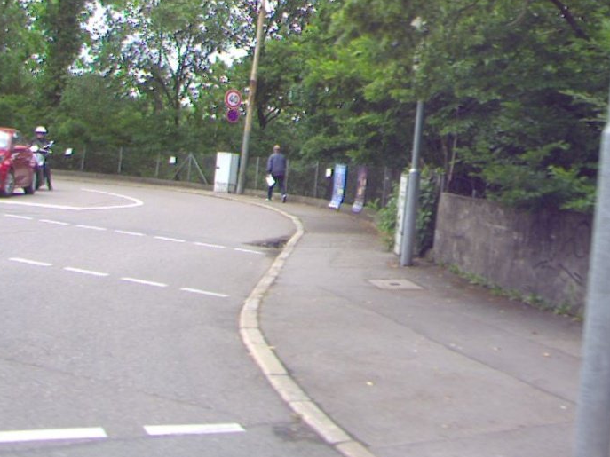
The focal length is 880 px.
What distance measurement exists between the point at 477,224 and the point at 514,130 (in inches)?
63.9

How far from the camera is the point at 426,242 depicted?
495 inches

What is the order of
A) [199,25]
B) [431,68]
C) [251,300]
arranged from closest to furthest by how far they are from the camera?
[251,300], [431,68], [199,25]

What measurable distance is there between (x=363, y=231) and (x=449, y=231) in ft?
21.8

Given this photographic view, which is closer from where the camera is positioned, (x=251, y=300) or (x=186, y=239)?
(x=251, y=300)

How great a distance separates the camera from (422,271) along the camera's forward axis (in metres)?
11.6

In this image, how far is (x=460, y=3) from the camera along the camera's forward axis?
9.16 m

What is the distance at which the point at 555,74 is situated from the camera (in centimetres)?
993

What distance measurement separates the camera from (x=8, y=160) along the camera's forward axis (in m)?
19.7

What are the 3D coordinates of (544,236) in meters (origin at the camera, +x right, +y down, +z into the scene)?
(2.58, 0.09, 9.17)

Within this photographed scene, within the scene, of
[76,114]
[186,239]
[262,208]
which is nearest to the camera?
[186,239]

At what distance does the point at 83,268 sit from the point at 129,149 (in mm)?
32366

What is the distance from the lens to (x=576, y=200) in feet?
28.7

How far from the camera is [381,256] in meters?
13.1

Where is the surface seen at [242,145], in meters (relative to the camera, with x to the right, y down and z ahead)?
(-2.21, -3.00, 33.51)

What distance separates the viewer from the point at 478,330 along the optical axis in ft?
25.1

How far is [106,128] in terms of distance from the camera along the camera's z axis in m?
38.4

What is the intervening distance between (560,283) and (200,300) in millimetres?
3568

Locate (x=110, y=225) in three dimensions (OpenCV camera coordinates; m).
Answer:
(-3.10, -0.06, 15.20)

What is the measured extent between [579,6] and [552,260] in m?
2.59

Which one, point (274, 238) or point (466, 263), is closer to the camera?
point (466, 263)

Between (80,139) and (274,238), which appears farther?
(80,139)

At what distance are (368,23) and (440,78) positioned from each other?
8.27 ft
